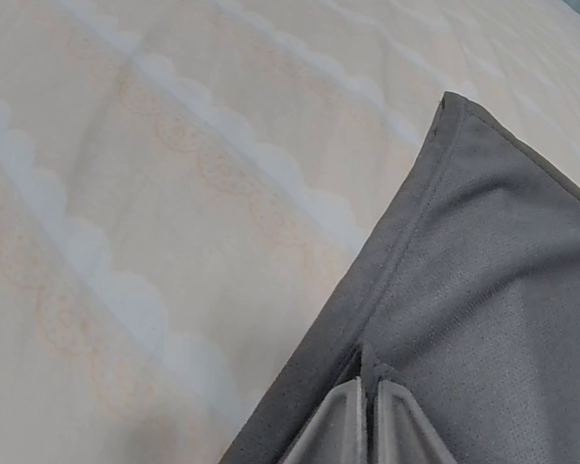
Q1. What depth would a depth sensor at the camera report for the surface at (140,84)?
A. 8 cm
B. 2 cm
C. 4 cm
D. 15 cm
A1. D

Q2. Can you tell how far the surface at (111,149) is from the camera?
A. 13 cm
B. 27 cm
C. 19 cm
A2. A

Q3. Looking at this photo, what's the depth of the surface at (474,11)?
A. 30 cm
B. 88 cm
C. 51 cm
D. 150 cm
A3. A

